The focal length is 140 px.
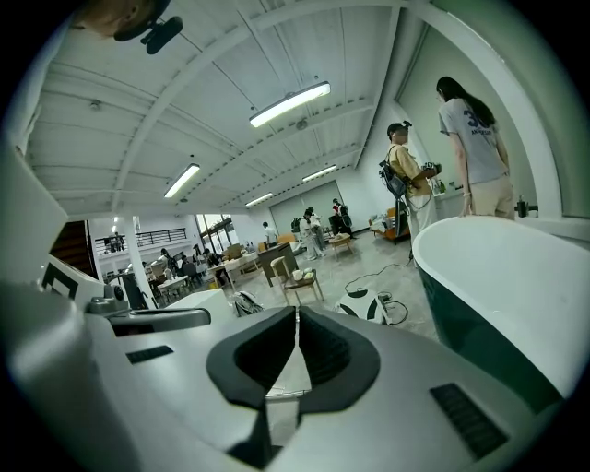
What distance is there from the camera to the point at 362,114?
234.1 centimetres

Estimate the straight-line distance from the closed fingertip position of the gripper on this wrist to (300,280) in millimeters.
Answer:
1361

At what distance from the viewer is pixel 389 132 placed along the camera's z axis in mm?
1106

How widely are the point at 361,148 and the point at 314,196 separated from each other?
2153mm

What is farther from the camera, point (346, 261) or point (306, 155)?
point (306, 155)

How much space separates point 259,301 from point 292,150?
3491 millimetres

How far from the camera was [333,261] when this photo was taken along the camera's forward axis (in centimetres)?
311.3

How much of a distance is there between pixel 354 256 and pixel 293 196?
2933 mm

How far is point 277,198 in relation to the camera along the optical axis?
189.69 inches

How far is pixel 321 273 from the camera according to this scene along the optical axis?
2.620 metres

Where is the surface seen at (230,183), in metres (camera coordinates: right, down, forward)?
(-1.920, -1.543, 3.704)

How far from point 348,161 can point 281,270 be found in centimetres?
424.6

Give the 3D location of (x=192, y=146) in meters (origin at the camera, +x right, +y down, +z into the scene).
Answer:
(-1.792, -1.557, 1.805)

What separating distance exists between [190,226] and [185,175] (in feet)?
10.916

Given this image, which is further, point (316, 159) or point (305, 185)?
point (305, 185)

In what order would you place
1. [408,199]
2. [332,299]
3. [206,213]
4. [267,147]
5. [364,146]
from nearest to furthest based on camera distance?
[408,199] → [332,299] → [267,147] → [364,146] → [206,213]

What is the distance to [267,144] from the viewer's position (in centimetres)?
244.9

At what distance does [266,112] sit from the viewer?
1464 mm

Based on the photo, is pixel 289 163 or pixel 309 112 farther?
pixel 289 163

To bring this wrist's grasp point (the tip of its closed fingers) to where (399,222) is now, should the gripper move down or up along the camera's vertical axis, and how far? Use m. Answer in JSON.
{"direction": "up", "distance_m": 0.209}

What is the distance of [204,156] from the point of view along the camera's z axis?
86.40 inches

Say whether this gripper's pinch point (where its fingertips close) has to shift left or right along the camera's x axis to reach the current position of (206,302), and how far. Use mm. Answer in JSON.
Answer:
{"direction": "left", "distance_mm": 929}

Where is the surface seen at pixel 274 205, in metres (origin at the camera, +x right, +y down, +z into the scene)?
(-0.803, -1.131, 4.871)

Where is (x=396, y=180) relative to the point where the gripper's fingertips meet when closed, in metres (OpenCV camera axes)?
(1.045, -0.640, 1.098)

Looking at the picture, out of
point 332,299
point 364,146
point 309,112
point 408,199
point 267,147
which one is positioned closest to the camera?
point 408,199

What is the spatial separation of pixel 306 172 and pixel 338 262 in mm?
3147

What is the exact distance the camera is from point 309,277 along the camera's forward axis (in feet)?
4.541
